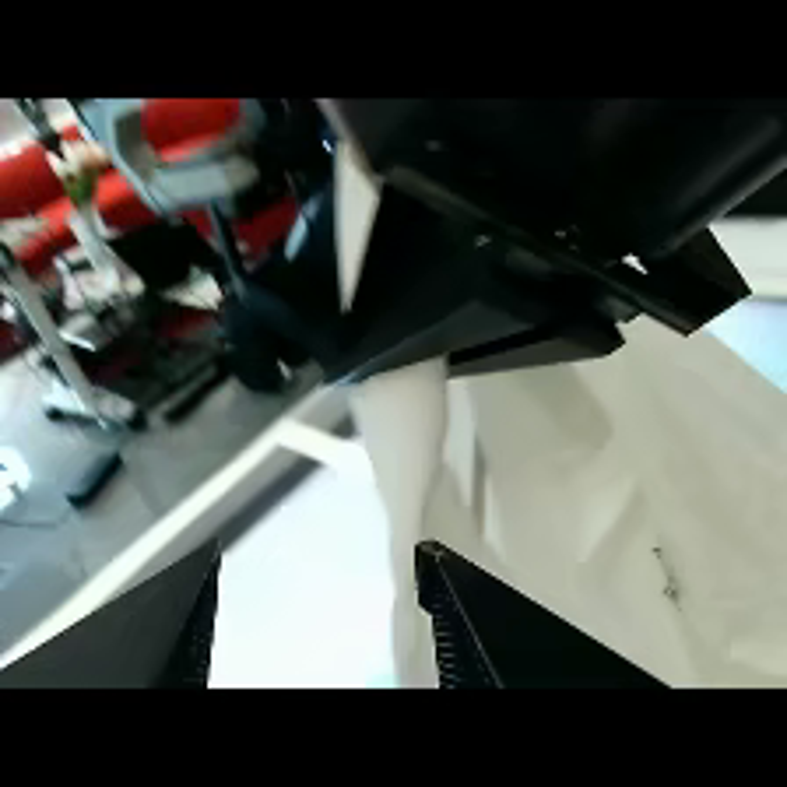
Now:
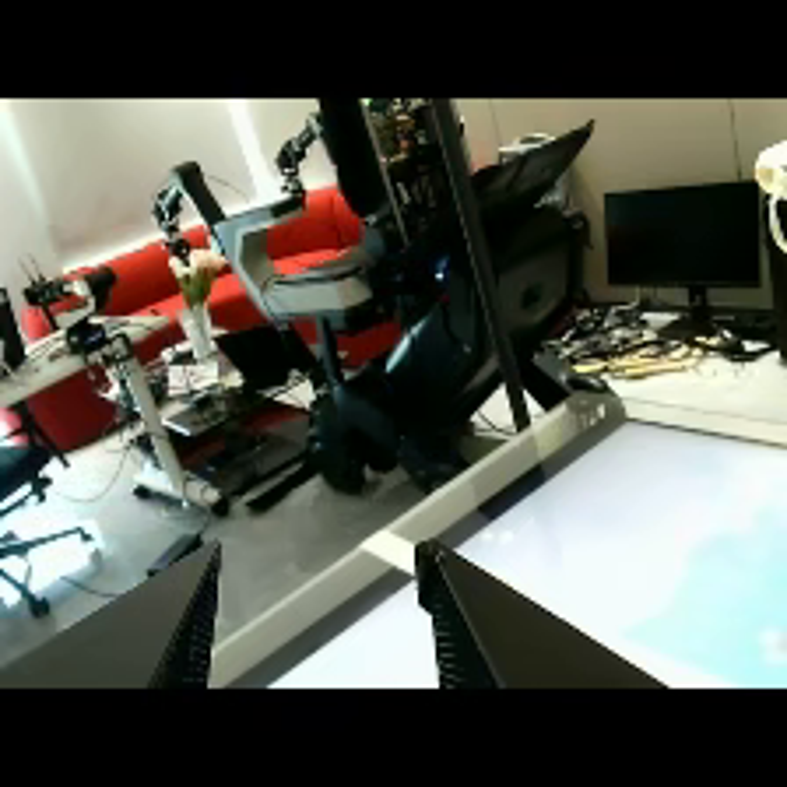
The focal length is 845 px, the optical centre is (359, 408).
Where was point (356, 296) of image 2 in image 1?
[243, 177]
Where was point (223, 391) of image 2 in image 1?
[124, 299]
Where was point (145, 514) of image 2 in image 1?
[60, 437]
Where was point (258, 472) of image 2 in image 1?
[171, 380]
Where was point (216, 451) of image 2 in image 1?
[124, 363]
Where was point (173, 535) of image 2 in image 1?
[91, 456]
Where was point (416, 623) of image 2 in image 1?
[309, 518]
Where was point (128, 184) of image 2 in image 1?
out of view
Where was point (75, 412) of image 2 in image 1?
out of view
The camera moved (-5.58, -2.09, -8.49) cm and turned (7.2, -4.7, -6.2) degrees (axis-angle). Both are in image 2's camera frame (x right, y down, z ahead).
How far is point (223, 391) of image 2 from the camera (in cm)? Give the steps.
Same point in image 1: (124, 299)
Lens distortion: small
Without the rotation = (124, 299) rotated by (-7.2, 4.7, 6.2) degrees = (206, 386)
Parallax in x = 206 - 223 = -17 px
Pixels from centre = 206 - 359 = -153 px
Depth = (focal length * move right - pixels from centre * move ahead) / parallax = (845 * (-5.58) - (-153) * (-8.49)) / (-17) = (-4715.1 - 1298.97) / (-17) = -6014.07 / (-17) = 353.8 cm
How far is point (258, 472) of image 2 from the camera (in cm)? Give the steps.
Same point in image 1: (171, 380)
Lens distortion: small
Without the rotation = (171, 380) rotated by (-7.2, 4.7, 6.2) degrees = (241, 470)
Parallax in x = 241 - 258 = -17 px
Pixels from centre = 241 - 359 = -118 px
Depth = (focal length * move right - pixels from centre * move ahead) / parallax = (845 * (-5.58) - (-118) * (-8.49)) / (-17) = (-4715.1 - 1001.82) / (-17) = -5716.92 / (-17) = 336.3 cm
